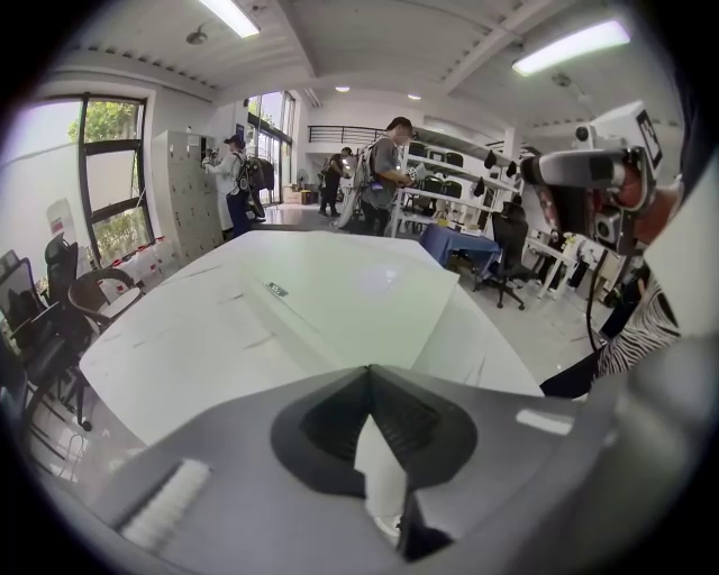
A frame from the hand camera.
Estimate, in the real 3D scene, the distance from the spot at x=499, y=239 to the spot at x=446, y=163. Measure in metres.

1.27 m

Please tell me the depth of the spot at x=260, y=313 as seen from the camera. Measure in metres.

0.23 m

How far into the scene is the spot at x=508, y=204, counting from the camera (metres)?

1.30 m

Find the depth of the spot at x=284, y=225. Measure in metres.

2.82 m

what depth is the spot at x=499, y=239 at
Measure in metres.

1.54 m

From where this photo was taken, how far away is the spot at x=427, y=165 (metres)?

1.93 m

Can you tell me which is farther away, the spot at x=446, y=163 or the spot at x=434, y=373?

the spot at x=446, y=163

